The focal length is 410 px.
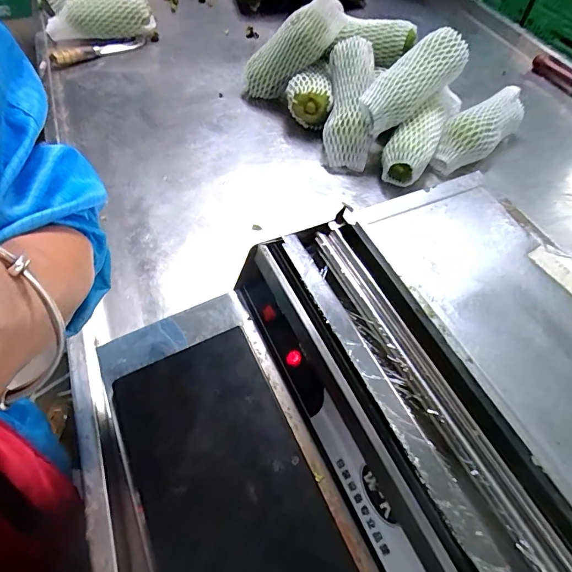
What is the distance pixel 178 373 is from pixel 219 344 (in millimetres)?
43

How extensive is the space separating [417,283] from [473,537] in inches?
7.63

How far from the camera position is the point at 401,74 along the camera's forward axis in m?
0.674

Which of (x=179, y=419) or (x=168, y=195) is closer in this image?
(x=179, y=419)

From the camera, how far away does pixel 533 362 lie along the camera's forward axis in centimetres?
32.5

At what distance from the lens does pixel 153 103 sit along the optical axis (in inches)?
31.28

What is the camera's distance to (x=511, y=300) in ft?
1.179

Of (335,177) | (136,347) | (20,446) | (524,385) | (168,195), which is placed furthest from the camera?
(335,177)

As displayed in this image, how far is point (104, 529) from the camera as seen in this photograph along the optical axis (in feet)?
1.184

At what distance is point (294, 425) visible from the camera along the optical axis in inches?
13.89

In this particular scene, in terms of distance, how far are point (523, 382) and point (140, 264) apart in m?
0.478

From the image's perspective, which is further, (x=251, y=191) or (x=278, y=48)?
(x=278, y=48)

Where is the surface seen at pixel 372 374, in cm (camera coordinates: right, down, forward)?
(6.5, 6.7, 31.4)

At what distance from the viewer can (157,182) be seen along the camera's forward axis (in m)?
0.673

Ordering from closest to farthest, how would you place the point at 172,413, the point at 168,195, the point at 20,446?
the point at 172,413 < the point at 20,446 < the point at 168,195

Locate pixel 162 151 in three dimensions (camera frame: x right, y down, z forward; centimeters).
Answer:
(-21.5, -23.3, 72.1)

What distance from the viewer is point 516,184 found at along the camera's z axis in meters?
0.718

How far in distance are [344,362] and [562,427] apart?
0.159 meters

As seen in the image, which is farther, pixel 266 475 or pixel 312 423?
pixel 312 423

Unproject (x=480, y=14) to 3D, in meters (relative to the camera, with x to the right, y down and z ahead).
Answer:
(0.487, -0.682, 1.039)

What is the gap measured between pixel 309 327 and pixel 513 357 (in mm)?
163

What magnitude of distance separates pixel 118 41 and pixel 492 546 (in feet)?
3.531

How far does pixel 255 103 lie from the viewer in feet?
2.788
